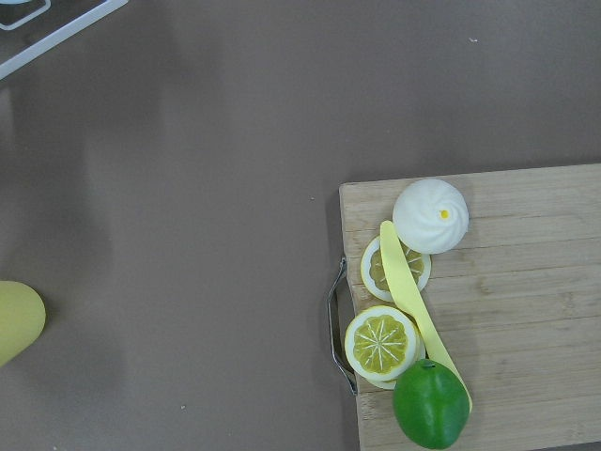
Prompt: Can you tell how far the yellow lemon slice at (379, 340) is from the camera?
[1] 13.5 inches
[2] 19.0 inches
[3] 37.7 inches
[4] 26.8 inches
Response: 1

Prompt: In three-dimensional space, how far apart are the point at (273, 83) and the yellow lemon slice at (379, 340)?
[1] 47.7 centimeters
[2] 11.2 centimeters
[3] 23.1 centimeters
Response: 3

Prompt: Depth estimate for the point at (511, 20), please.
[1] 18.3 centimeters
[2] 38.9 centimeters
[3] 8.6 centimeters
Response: 2

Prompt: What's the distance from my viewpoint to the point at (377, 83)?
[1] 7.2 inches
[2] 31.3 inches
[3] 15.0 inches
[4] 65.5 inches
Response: 3

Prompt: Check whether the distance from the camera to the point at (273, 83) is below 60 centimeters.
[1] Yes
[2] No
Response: 1

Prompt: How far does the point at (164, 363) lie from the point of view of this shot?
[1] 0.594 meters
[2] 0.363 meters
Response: 2

